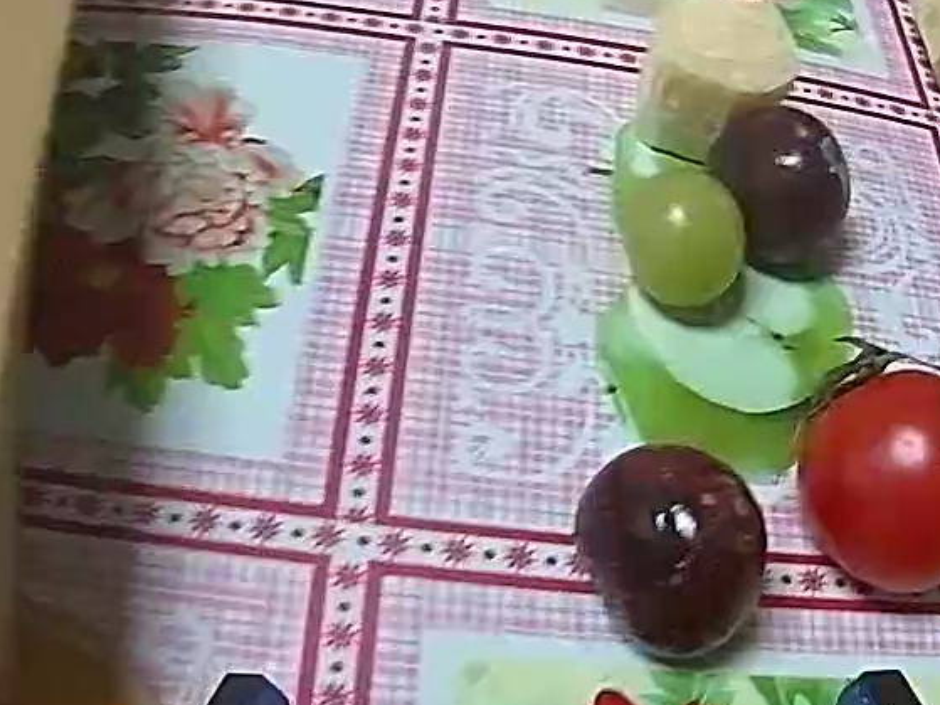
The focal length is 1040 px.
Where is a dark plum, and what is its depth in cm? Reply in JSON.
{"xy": [670, 547], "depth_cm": 14.0}
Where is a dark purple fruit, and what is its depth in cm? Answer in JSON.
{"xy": [784, 185], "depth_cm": 18.4}
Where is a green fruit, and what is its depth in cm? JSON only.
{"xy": [683, 236], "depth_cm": 17.7}
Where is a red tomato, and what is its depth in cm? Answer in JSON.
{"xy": [897, 480], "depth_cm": 14.8}
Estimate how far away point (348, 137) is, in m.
0.191
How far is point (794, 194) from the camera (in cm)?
18.4
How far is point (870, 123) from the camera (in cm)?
22.8
